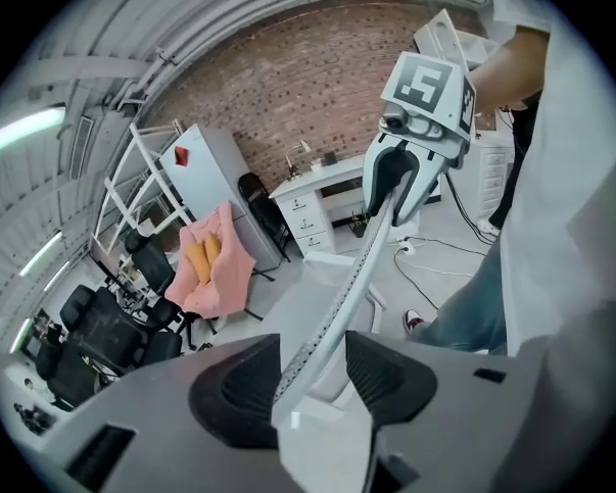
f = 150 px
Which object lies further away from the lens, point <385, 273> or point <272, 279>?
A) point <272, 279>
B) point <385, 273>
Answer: A) point <272, 279>
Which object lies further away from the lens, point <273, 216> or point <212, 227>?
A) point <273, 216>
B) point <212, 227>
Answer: A) point <273, 216>
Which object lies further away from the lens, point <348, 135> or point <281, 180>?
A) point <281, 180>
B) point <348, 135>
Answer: A) point <281, 180>
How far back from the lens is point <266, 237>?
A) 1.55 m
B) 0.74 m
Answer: A) 1.55 m
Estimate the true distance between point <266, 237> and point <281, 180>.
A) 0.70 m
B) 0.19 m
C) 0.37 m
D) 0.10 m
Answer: A) 0.70 m
